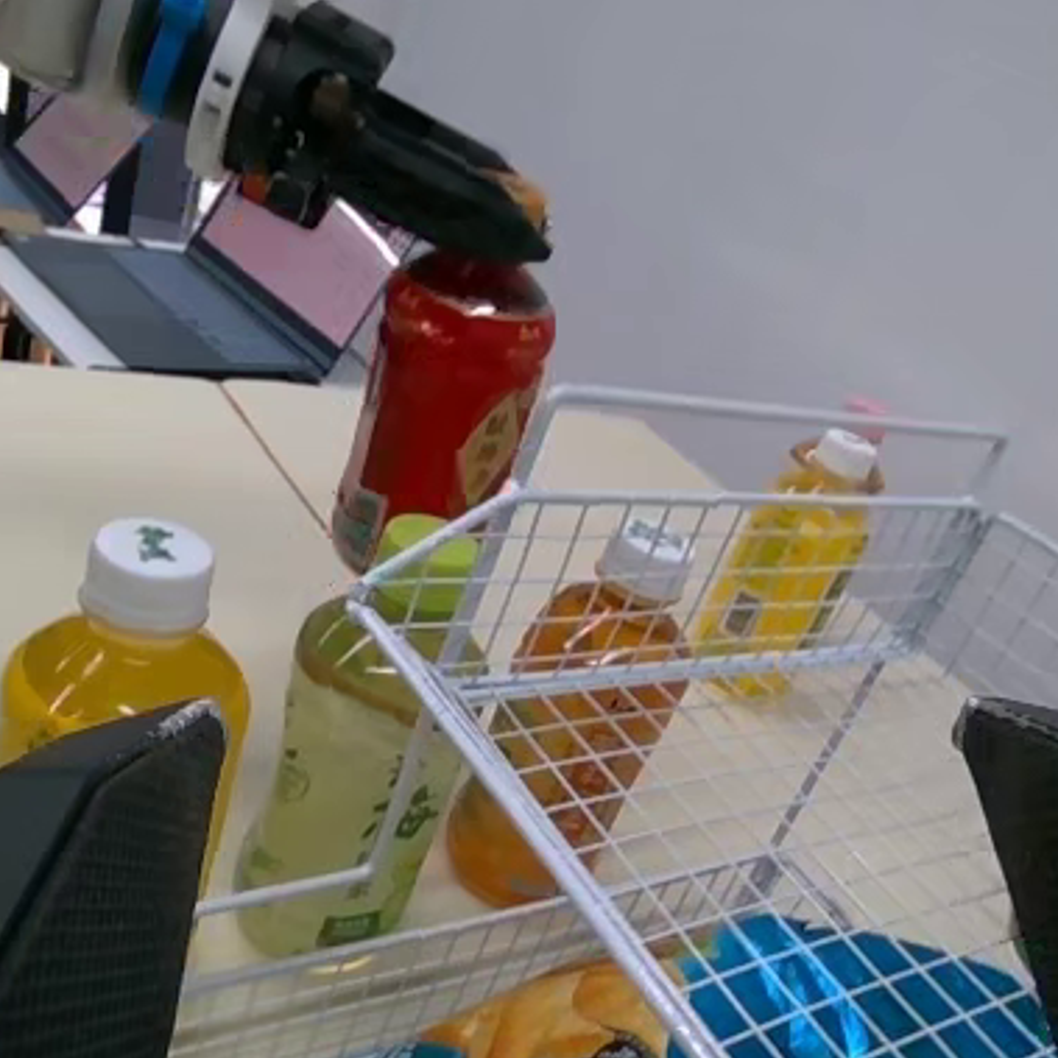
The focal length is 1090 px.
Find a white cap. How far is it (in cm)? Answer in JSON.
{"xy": [149, 584], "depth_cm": 25.6}
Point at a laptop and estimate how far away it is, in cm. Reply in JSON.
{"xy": [216, 291], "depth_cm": 120.6}
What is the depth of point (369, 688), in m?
0.312
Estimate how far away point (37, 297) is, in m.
1.037
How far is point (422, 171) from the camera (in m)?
0.319
